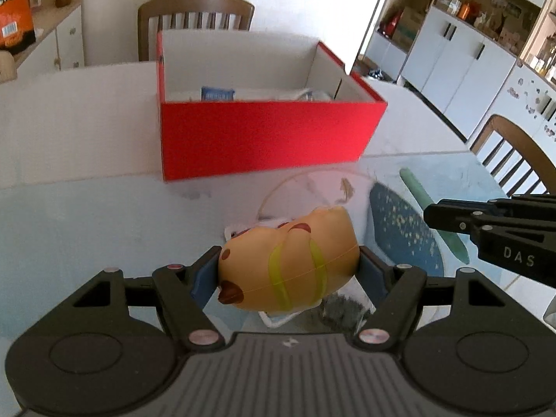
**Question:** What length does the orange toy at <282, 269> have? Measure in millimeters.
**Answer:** Best guess, 65 mm.

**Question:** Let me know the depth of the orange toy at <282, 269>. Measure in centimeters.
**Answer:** 11.9 cm or so.

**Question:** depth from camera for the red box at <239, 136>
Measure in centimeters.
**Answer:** The camera is 30.6 cm from the red box at <239, 136>.

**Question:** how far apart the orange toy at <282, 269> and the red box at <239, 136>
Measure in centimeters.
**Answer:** The distance is about 21.2 cm.

